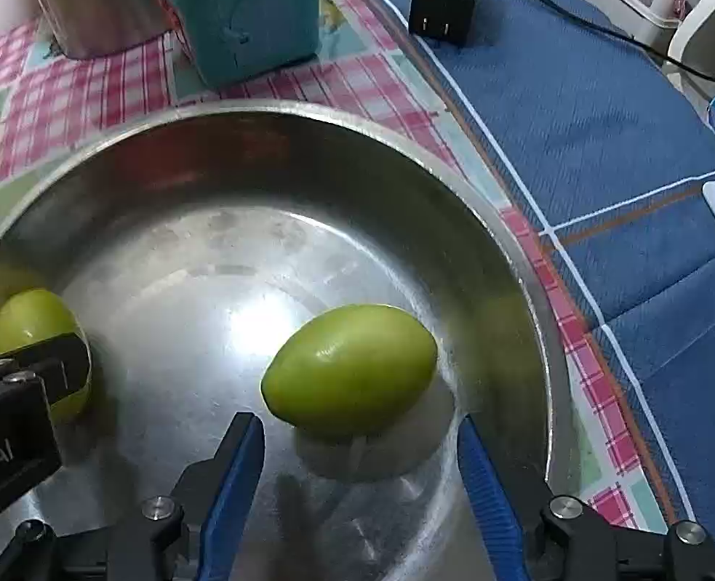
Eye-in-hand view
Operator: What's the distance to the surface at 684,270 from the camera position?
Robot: about 180 millimetres
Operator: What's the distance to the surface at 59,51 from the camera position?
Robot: about 256 millimetres
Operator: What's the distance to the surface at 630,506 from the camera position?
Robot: about 133 millimetres
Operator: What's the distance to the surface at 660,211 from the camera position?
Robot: about 194 millimetres
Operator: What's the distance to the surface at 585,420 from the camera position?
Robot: about 149 millimetres
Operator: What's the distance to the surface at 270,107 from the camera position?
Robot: about 167 millimetres
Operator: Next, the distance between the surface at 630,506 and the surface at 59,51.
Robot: about 451 millimetres
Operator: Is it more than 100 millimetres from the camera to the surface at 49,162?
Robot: yes
